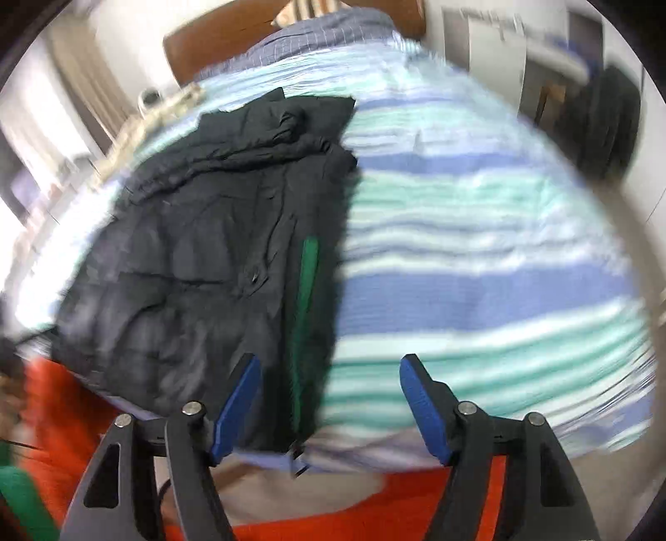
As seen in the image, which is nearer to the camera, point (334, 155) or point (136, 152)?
point (334, 155)

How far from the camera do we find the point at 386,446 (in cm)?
13.5

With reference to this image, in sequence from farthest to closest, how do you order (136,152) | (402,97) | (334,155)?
(136,152)
(402,97)
(334,155)

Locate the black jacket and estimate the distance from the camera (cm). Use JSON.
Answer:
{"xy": [200, 258], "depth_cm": 21.5}

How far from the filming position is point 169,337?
0.171 metres

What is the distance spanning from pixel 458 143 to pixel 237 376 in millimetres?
371

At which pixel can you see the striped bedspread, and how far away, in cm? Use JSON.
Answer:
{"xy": [478, 266], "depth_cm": 18.8}

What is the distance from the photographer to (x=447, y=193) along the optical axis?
244mm

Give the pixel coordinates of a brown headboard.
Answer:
(217, 37)

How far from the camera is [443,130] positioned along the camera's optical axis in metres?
0.301

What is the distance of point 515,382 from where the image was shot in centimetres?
13.0

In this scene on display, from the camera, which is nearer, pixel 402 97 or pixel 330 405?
pixel 330 405

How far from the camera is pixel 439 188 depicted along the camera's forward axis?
249mm

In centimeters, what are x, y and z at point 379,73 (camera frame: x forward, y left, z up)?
(48.8, -13.4, 56.4)

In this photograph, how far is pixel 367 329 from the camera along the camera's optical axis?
0.549 ft

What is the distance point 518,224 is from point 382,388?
21.3cm

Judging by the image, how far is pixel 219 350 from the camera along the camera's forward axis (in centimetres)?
16.5

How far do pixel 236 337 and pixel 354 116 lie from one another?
0.405 meters

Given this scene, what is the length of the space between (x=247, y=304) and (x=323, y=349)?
6.3 cm

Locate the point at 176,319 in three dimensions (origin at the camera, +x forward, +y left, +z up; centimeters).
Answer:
(18.0, 12.4, -2.7)
